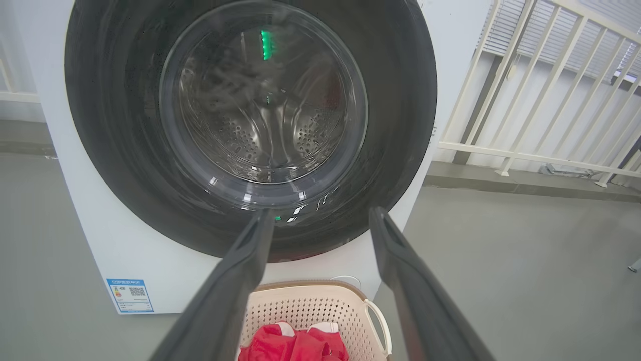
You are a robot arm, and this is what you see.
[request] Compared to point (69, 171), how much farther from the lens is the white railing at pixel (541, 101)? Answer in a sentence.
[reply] It's 0.986m farther away.
